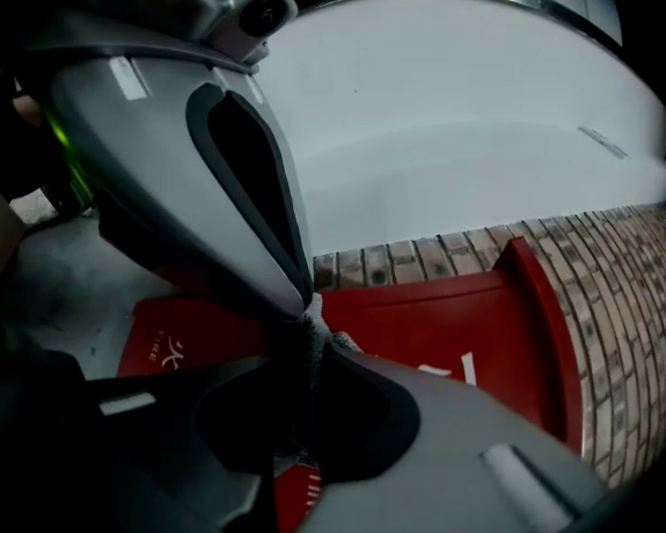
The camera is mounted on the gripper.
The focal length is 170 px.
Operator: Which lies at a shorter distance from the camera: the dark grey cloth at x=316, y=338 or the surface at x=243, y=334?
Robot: Going with the dark grey cloth at x=316, y=338.
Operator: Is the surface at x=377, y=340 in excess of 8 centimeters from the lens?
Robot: Yes
